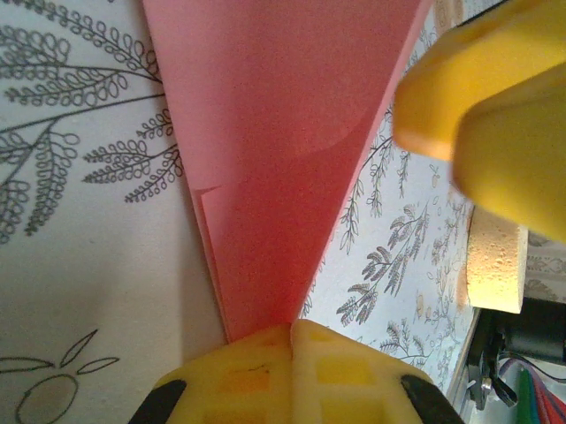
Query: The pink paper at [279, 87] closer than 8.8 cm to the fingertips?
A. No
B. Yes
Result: B.
